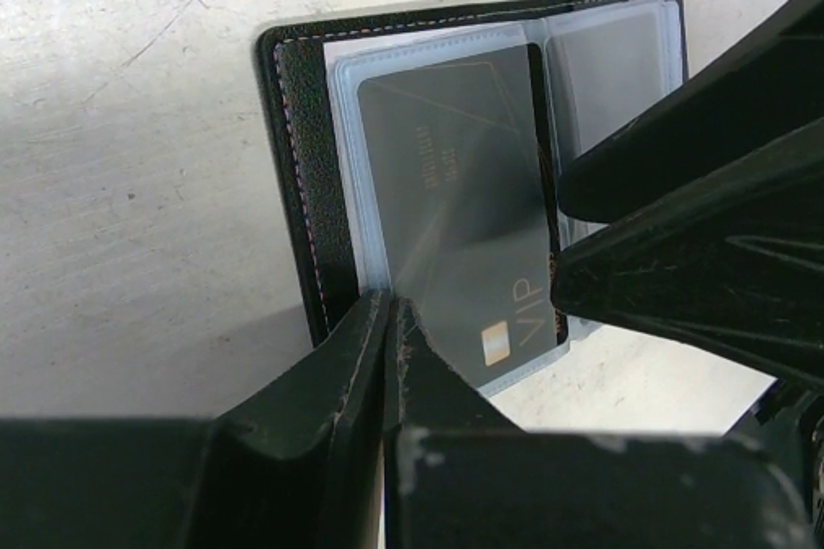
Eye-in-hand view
**With pixel x increasing to the right, is the image centre's x minus the card holder at column 585, row 61's x-coordinate positive or negative?**
negative

**Would someone who claims the card holder at column 585, row 61 lies left of the image centre be mistaken?**
yes

